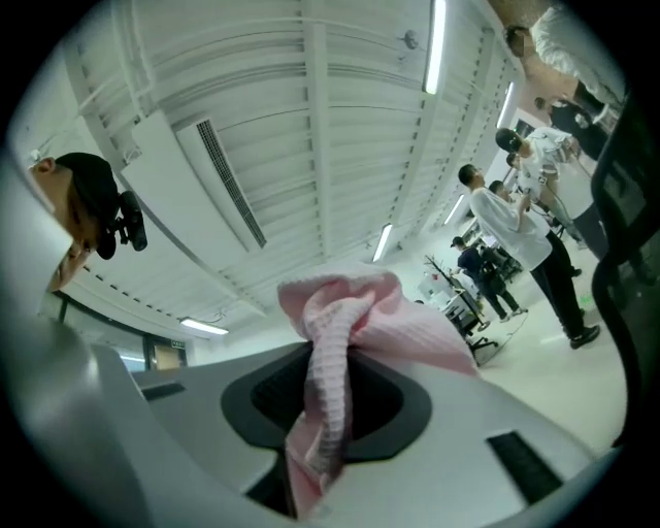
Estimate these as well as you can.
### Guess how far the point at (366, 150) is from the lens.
Around 178cm.

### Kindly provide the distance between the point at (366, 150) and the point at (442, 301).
323cm

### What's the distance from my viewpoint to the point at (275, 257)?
About 256cm.

